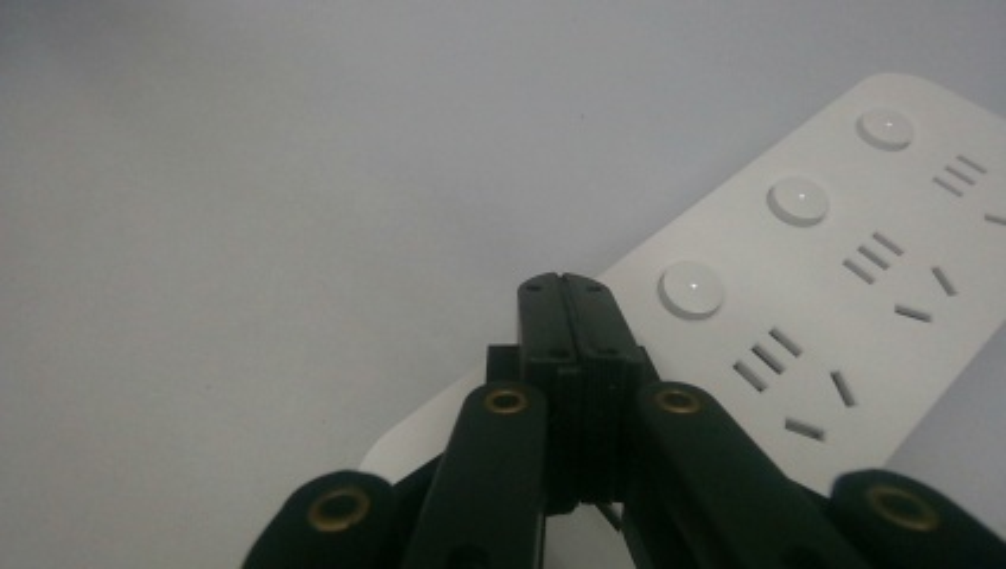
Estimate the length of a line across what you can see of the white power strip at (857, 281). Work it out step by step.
Real size ≈ 7.3 cm
Endpoints: (764, 156), (941, 394)
Apparent size = √((941 - 764)² + (394 - 156)²) = 297 px
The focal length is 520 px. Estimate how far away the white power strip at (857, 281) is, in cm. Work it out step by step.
Distance from the camera = focal length × real size / apparent size = 520 × 7.3 / 297 = 12.8 cm
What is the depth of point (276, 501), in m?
0.125
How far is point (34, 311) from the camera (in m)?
0.151
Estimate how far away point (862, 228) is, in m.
0.134
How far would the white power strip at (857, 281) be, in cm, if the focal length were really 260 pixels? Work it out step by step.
Distance from the camera = focal length × real size / apparent size = 260 × 7.3 / 297 = 6.4 cm
